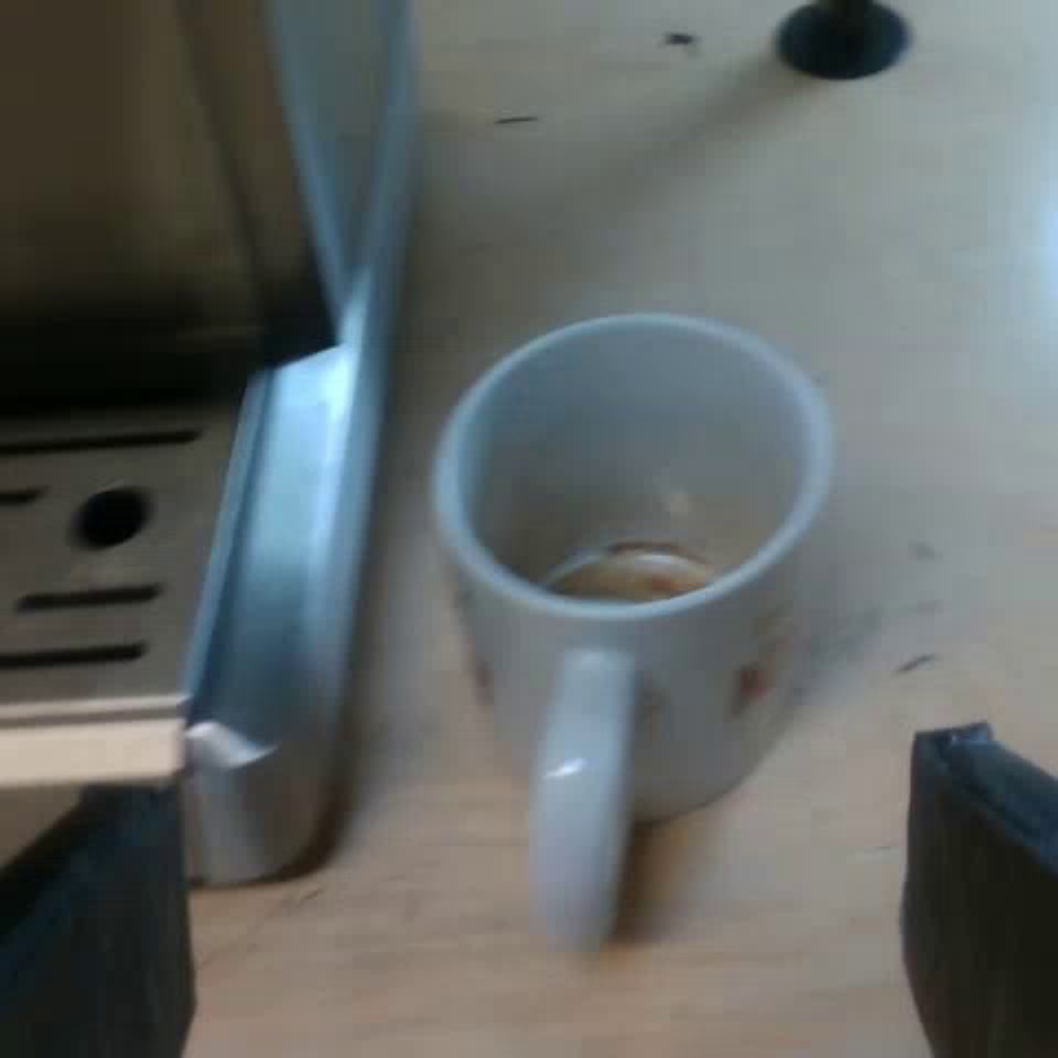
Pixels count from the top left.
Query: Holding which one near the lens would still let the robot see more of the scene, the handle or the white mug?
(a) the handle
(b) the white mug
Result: a
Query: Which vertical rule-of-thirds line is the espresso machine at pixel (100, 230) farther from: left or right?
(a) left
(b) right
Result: b
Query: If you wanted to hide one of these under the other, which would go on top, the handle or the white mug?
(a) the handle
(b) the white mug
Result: b
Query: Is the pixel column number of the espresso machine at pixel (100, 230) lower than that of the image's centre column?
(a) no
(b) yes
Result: b
